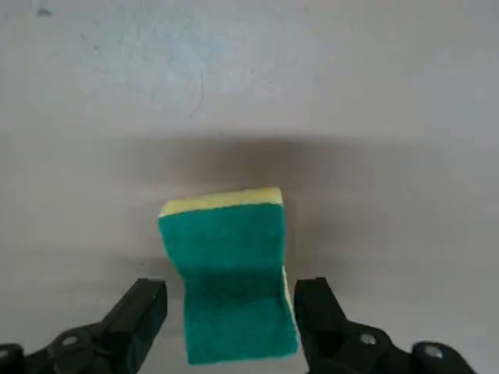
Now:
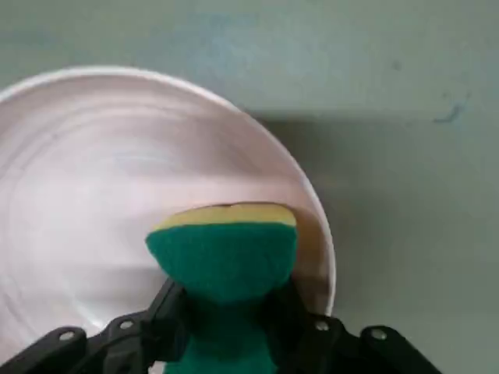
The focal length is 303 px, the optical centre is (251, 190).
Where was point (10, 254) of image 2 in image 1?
out of view
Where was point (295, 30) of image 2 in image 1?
out of view
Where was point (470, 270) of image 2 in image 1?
[38, 183]
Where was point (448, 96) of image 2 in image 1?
out of view
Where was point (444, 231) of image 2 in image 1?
[5, 144]
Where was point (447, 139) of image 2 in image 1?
out of view
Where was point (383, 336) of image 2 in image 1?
on the gripper
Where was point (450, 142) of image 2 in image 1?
out of view
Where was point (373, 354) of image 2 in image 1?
on the gripper
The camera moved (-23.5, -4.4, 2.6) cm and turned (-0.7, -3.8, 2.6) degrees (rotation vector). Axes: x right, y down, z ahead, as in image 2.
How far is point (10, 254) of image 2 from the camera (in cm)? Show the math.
Match in image 1: out of view, so can't triangulate
Depth ≈ 16.4 cm
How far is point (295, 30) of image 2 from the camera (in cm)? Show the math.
Match in image 1: out of view, so can't triangulate
Depth ≈ 13.7 cm
